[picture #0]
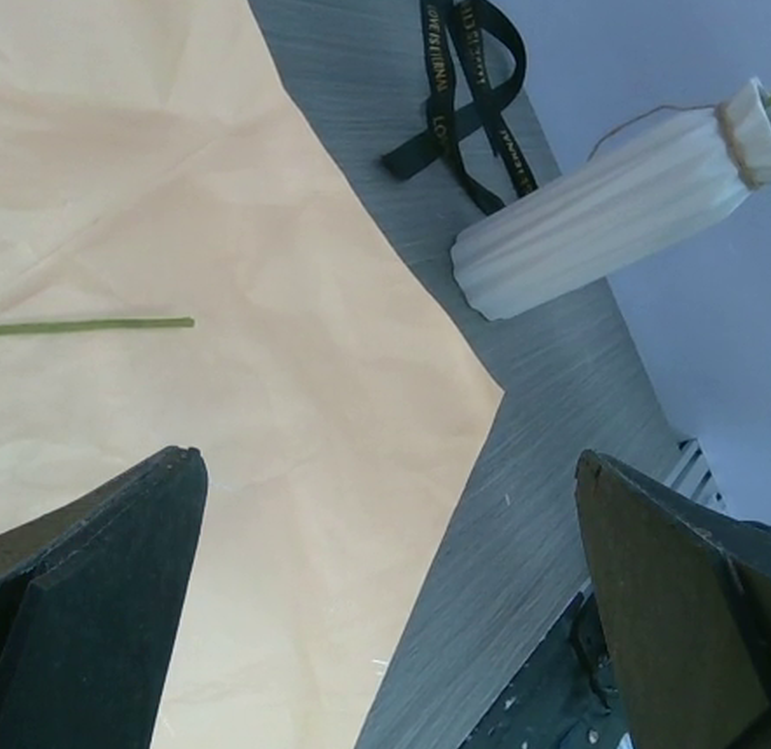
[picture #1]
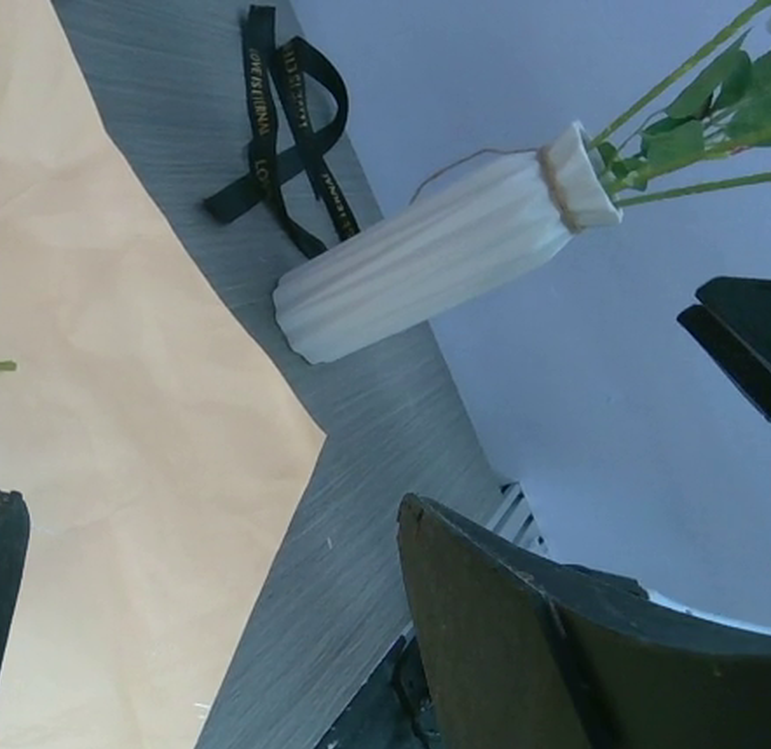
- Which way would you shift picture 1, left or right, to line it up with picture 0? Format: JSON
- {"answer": "right"}
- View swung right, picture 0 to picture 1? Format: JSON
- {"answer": "yes"}
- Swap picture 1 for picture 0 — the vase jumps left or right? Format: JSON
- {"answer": "right"}
